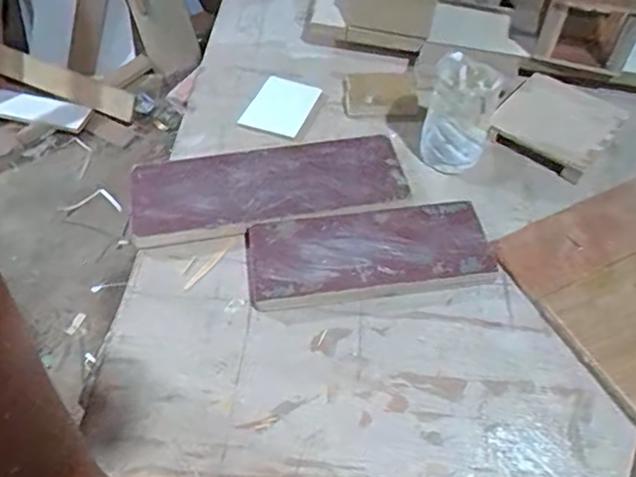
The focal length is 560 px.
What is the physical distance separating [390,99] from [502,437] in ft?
1.314

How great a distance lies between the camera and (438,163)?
591mm

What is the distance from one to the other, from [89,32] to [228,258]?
175.3 cm

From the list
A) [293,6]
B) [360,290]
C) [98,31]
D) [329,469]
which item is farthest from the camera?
[98,31]

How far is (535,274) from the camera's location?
511 mm

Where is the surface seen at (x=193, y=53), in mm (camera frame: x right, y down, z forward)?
(-426, -635, 1905)

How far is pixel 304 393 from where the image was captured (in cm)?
44.4

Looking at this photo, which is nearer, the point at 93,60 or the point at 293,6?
the point at 293,6

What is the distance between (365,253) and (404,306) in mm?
58

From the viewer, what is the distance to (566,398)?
44.6 cm

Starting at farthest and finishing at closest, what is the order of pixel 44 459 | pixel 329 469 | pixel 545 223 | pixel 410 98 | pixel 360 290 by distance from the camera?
pixel 410 98 → pixel 545 223 → pixel 360 290 → pixel 329 469 → pixel 44 459

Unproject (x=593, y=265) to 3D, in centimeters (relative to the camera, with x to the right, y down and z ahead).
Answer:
(25.6, 2.5, 51.7)

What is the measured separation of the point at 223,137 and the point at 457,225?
0.914 feet

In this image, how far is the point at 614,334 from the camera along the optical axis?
1.556ft

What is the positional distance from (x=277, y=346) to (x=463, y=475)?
175 mm

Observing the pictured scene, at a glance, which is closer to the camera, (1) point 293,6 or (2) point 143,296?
(2) point 143,296

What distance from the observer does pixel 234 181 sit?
0.558 meters

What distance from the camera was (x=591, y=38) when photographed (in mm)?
721

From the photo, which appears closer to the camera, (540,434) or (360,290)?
(540,434)

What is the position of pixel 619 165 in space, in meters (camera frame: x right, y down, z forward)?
(0.330, -0.080, 0.608)

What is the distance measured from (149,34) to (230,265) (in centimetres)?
170.8

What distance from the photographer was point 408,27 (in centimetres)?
68.2

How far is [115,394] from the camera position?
1.458ft
